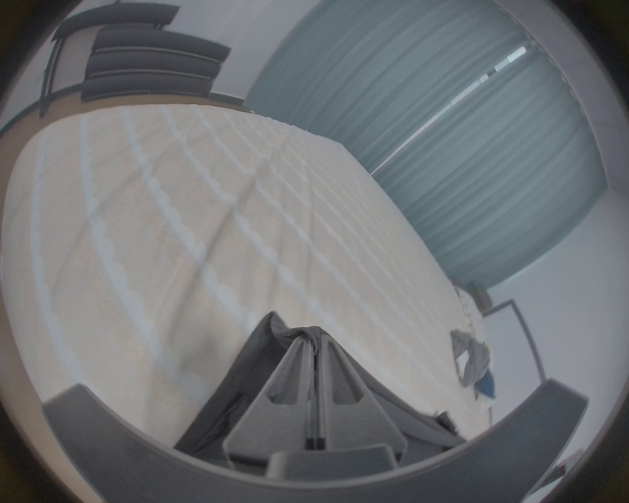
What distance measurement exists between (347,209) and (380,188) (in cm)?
72.6

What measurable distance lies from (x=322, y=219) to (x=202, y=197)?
21.5cm

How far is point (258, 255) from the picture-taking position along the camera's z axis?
19.8 centimetres

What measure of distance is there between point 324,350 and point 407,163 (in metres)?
1.50

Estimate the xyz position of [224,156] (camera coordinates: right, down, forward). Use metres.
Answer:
(-0.155, -0.167, 0.253)

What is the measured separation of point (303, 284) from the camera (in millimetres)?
220

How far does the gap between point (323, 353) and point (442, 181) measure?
1.55 m

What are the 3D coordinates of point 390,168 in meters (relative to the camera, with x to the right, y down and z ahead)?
(0.627, -0.680, 1.227)

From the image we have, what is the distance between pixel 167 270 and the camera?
0.12 m

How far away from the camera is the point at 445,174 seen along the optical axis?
104.5 cm

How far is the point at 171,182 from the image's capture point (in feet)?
0.54

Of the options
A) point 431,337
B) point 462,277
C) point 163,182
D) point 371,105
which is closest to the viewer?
point 163,182

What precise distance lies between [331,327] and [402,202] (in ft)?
4.63

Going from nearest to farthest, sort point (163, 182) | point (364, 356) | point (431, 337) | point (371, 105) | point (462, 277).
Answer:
point (163, 182) → point (364, 356) → point (431, 337) → point (371, 105) → point (462, 277)

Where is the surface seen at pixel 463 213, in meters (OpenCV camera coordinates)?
(1.236, -0.314, 1.101)

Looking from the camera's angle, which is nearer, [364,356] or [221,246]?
[221,246]

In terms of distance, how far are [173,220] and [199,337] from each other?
12.3 centimetres

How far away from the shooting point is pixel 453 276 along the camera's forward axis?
1389 millimetres

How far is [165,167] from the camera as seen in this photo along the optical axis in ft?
0.54

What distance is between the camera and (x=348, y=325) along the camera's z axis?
230mm

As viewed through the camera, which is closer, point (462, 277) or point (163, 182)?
point (163, 182)

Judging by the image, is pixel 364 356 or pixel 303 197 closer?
pixel 364 356

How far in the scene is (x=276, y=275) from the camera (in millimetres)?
200
